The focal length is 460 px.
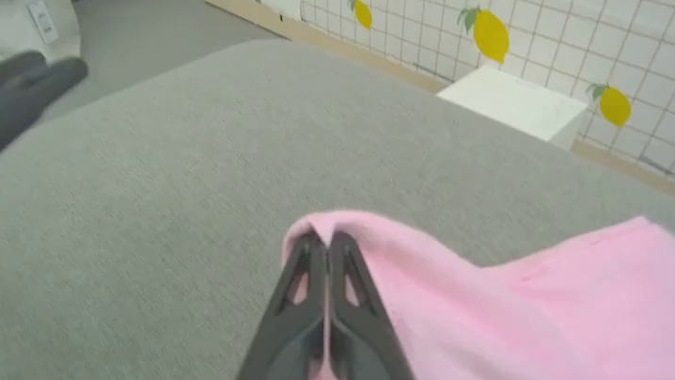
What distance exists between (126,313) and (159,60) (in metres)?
1.238

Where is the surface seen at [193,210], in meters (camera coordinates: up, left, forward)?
(-0.016, 0.110, 0.348)

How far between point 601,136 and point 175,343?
858mm

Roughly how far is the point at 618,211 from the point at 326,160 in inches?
8.67

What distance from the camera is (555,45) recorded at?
2.796ft

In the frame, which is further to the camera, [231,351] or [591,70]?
[591,70]

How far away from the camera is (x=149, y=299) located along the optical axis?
0.290 meters

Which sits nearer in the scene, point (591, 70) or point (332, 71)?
point (332, 71)

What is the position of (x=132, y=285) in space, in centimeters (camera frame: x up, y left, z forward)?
(-6.4, 13.7, 29.9)

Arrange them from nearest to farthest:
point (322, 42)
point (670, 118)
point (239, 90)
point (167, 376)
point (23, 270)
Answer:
point (167, 376)
point (23, 270)
point (239, 90)
point (670, 118)
point (322, 42)

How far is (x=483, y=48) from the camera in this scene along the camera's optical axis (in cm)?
95.6

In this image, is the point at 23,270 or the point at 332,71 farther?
the point at 332,71

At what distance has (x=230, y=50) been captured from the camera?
23.63 inches

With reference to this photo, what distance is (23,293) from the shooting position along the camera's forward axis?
302 mm

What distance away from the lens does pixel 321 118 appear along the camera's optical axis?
1.441ft

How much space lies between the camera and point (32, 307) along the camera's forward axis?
293 mm

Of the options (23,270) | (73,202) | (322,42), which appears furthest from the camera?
(322,42)

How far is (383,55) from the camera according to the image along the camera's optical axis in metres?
1.157

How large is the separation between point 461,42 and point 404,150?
2.224 feet

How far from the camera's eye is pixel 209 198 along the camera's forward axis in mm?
355

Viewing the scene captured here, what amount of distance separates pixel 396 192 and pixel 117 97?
1.141 feet

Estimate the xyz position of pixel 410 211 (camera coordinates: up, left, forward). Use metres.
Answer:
(-0.016, -0.052, 0.341)

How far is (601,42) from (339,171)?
64.7 centimetres
